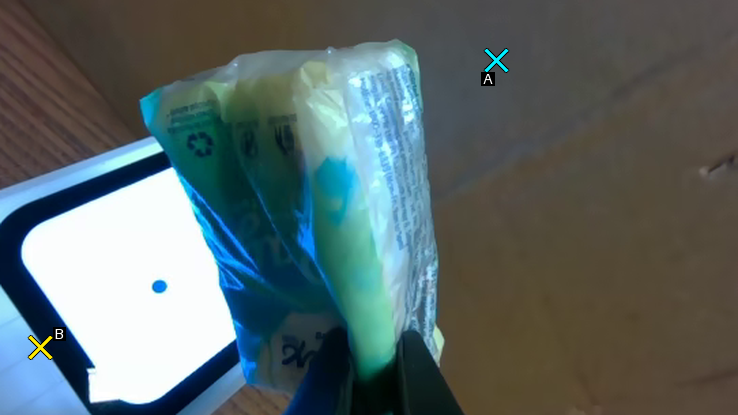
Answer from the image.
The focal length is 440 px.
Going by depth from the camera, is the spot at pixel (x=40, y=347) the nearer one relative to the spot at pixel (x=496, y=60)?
yep
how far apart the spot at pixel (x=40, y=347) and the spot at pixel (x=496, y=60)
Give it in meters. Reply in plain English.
Just about 0.18 metres.
